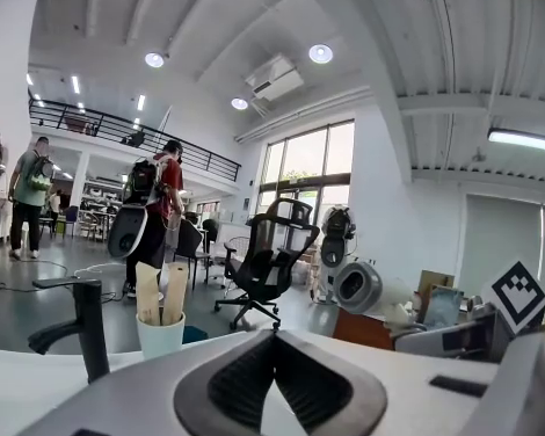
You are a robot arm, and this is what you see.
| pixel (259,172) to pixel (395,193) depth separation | 3.41 m. |
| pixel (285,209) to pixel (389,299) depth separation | 0.94 m. |
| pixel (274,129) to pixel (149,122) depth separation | 1.51 m. |
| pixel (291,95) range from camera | 5.40 m. |
